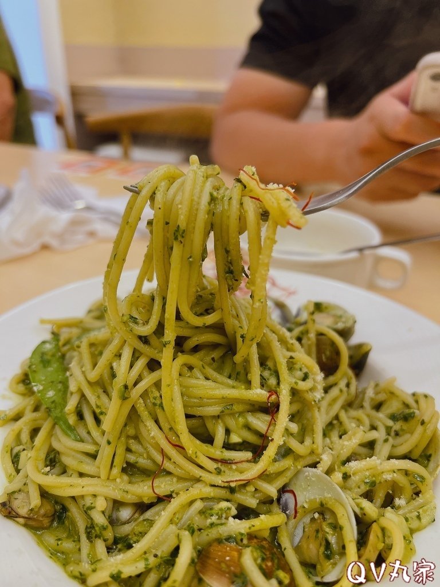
Compared to 3 centimetres, is the snow pea pod wider? (yes/no) No
